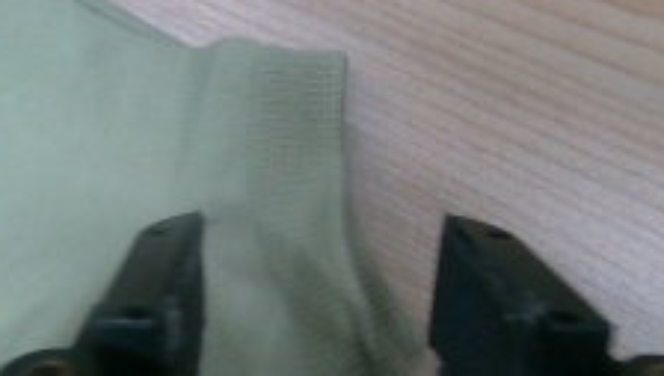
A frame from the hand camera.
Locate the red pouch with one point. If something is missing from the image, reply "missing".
missing
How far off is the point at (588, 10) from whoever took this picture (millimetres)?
151 millimetres.
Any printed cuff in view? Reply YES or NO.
NO.
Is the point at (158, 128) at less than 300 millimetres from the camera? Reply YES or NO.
YES.
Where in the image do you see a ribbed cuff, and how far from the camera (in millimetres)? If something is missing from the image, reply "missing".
(303, 226), 112 millimetres
